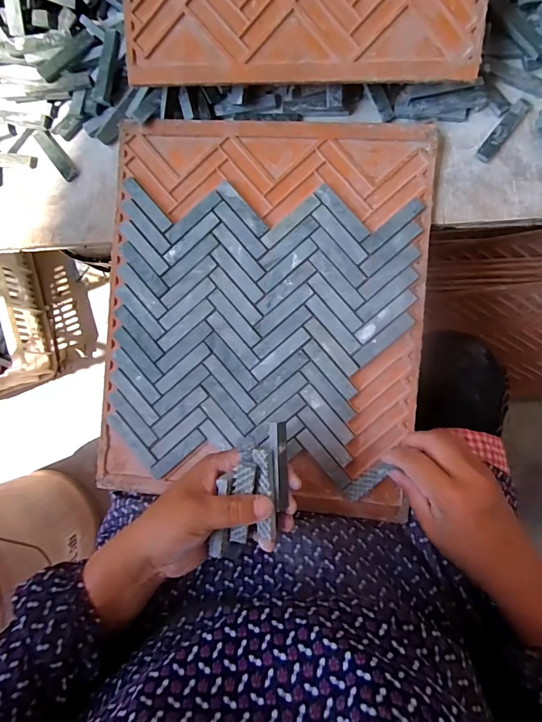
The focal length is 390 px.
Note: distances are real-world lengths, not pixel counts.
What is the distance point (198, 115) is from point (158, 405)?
0.289m

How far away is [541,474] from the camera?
2.659 ft

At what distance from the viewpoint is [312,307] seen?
14.36 inches

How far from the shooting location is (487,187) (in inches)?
13.50

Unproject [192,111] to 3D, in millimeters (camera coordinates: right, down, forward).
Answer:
(-76, -243, 354)

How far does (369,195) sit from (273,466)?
0.256 m

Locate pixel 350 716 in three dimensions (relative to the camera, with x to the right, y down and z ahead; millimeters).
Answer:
(39, 172, 208)

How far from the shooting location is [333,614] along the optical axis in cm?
26.6

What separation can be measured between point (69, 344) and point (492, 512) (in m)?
0.884

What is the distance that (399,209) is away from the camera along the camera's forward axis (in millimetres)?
348

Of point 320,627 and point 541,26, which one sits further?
point 541,26

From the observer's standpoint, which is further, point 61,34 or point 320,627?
point 61,34

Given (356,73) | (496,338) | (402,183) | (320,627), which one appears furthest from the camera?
(496,338)

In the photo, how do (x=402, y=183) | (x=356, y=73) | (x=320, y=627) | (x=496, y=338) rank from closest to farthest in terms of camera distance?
(x=320, y=627) < (x=356, y=73) < (x=402, y=183) < (x=496, y=338)

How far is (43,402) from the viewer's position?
3.180ft

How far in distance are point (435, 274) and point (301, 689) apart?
1.694ft

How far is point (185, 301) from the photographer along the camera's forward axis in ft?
1.248

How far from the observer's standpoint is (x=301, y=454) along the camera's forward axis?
1.284 ft

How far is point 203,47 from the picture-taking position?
30.9 cm

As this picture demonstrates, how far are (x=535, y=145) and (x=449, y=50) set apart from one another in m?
0.115

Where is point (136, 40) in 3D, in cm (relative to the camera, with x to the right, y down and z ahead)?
(-11.7, -27.8, 30.9)

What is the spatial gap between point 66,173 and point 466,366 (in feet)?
1.571
